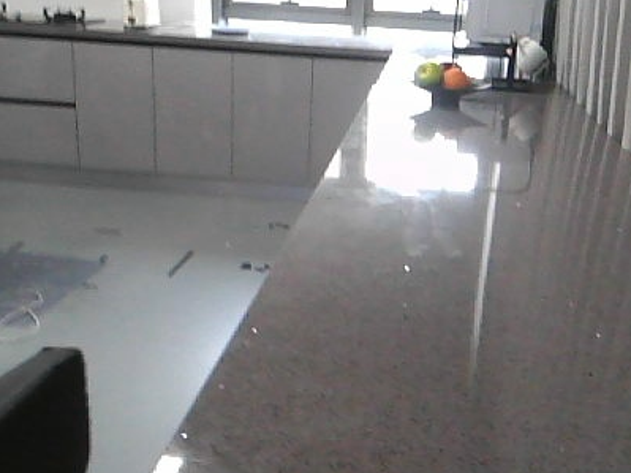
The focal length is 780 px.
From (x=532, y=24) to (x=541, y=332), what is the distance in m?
2.355

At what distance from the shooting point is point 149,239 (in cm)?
355.4

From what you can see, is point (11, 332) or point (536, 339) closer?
point (536, 339)

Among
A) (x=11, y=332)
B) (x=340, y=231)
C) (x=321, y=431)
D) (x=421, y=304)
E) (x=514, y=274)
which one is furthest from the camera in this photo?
(x=11, y=332)

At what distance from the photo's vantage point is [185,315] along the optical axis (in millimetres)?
2842

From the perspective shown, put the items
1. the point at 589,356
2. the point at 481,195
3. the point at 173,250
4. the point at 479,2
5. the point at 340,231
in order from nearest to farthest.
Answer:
the point at 589,356
the point at 340,231
the point at 481,195
the point at 479,2
the point at 173,250

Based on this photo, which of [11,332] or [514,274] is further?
[11,332]

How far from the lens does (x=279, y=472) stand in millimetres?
630

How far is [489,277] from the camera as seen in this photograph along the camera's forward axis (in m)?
1.029

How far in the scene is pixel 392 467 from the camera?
0.637 metres

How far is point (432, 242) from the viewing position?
1.149 metres

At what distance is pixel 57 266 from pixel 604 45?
7.379 feet

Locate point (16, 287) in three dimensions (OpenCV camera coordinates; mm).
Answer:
(-1112, 187, 3037)

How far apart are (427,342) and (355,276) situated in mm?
199

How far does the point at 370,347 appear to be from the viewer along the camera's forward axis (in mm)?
834

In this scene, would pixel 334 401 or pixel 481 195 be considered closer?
pixel 334 401

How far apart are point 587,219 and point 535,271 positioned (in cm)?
28.8

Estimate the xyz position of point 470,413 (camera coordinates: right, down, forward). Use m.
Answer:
(0.142, 0.163, 0.714)

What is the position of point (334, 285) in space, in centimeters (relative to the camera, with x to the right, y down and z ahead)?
(2.4, 6.2, 98.8)

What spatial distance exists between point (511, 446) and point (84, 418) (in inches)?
23.69

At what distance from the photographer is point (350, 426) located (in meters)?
0.693

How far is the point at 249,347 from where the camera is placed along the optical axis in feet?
2.719

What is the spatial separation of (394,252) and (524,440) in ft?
1.531
